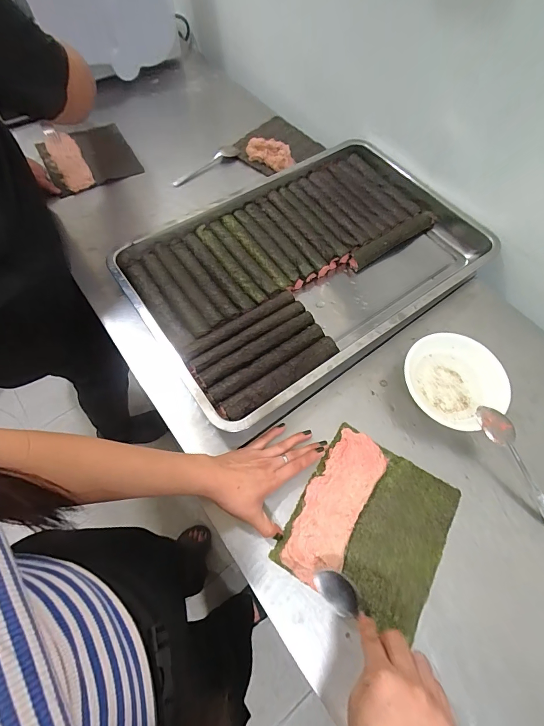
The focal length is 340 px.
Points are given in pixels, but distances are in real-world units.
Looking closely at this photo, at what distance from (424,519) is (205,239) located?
21.89 inches

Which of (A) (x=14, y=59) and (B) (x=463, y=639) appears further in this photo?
(A) (x=14, y=59)

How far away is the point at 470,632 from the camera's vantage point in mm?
398

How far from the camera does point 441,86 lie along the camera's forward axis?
1446 millimetres

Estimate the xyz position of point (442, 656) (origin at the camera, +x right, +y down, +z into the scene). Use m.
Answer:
(0.191, 0.328, 0.388)

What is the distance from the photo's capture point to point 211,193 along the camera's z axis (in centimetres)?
68.9

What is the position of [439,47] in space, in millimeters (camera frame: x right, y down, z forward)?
(622, -1173, 1261)

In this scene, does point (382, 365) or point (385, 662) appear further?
point (382, 365)

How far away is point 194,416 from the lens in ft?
1.66

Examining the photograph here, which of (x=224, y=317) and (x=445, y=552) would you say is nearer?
(x=445, y=552)

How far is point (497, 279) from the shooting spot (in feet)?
1.93

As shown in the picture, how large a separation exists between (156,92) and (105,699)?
42.10 inches

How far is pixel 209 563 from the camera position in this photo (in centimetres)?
109.4

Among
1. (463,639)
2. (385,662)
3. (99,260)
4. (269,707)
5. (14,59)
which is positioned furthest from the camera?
(269,707)

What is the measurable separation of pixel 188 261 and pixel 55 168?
1.364ft

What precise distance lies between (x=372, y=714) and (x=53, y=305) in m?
0.63

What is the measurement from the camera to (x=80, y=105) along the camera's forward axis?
32.52 inches

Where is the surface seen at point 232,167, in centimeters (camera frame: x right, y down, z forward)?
(-8.4, -41.7, 72.9)

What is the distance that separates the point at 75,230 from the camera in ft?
2.21

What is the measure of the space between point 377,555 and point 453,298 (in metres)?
0.43

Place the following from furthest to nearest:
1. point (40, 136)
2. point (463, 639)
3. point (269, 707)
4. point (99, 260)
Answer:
point (269, 707) → point (40, 136) → point (99, 260) → point (463, 639)

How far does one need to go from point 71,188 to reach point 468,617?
3.122 ft

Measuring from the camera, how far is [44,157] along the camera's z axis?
737mm
